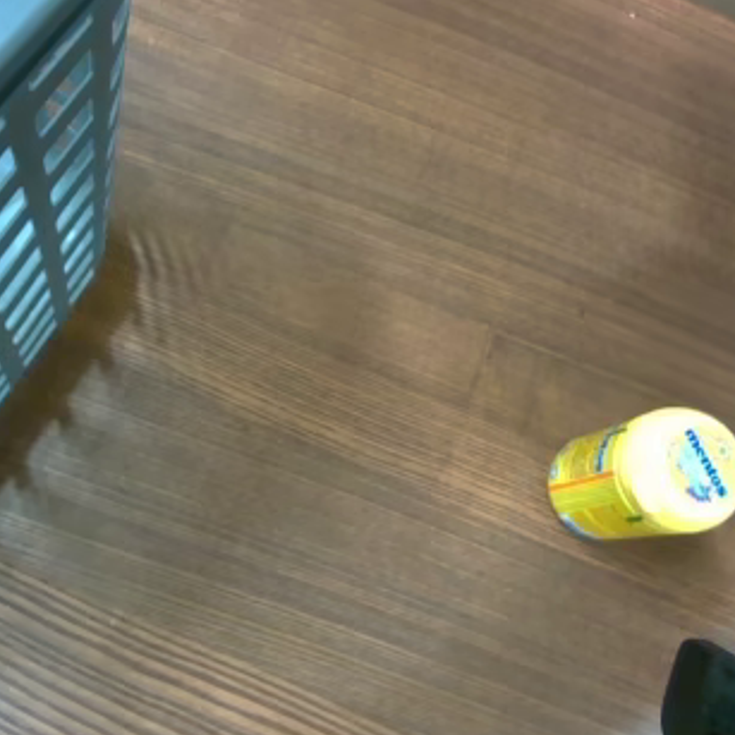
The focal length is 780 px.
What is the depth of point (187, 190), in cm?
44.4
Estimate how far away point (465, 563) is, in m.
0.42
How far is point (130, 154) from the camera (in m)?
0.44
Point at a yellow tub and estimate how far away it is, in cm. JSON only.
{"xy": [647, 477], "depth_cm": 34.3}
